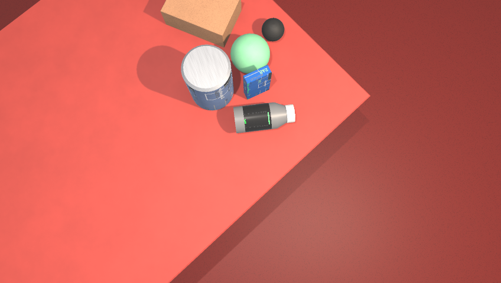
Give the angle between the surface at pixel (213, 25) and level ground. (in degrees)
0 degrees.
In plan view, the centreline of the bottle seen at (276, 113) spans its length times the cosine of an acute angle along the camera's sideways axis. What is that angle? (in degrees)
7 degrees.
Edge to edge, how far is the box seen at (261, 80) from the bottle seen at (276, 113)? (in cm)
1.7 cm.
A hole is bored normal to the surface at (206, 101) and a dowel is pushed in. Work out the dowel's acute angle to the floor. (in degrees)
0 degrees.
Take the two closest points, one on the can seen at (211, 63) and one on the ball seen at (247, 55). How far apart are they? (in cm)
1.5 cm.
